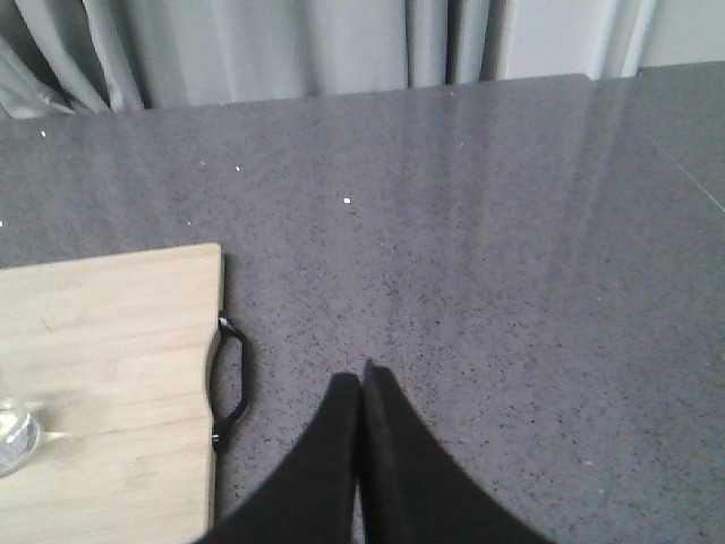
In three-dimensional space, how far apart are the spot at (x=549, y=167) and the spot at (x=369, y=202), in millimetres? 197 millimetres
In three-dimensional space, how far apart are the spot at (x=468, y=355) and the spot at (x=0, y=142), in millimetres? 607 millimetres
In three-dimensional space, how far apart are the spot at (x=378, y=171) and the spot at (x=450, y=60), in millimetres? 248 millimetres
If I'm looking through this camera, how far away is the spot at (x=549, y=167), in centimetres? 58 centimetres
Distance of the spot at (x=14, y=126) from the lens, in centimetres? 69 centimetres
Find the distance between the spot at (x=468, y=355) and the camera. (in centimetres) 40 centimetres
